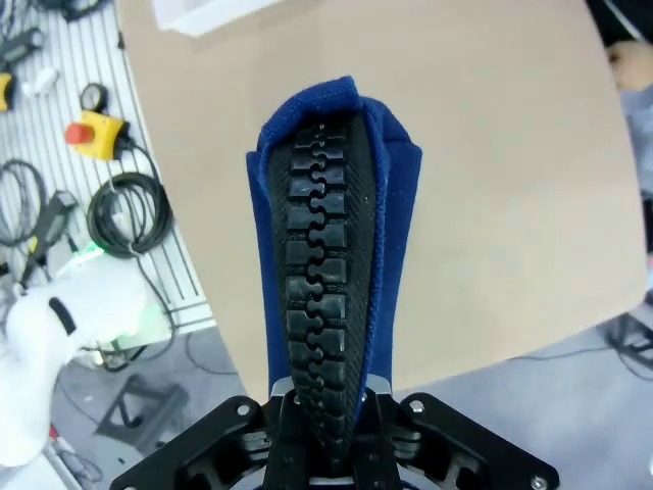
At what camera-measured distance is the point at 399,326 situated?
0.44 m

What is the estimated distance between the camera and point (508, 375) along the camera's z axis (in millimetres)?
1314

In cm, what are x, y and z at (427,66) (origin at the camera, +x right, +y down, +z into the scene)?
(11.1, -20.5, 36.6)

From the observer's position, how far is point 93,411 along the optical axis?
1650 mm

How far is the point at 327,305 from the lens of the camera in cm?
7.9

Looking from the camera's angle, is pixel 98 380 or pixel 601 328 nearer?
pixel 601 328

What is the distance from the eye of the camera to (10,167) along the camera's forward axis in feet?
1.91

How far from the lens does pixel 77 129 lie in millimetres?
458

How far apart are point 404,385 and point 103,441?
135.4cm

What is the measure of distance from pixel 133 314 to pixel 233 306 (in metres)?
0.25

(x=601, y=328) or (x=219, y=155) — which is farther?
(x=601, y=328)

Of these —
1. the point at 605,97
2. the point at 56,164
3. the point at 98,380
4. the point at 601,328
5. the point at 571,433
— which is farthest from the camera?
the point at 98,380

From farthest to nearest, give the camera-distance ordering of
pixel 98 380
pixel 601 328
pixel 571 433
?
pixel 98 380 > pixel 571 433 > pixel 601 328

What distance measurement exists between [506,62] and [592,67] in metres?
0.13

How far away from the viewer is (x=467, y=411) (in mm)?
1373

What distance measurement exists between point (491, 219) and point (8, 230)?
93.7cm

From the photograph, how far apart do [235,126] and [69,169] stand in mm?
419

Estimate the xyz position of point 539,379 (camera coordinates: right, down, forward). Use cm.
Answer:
(88.6, 52.9, 130.6)

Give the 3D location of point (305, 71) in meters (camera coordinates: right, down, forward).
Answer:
(-0.024, -0.201, 0.381)

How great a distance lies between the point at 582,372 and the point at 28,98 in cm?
206.7

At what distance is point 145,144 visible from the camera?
0.55 metres

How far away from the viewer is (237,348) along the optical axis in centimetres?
46.7

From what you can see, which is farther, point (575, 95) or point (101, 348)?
point (101, 348)
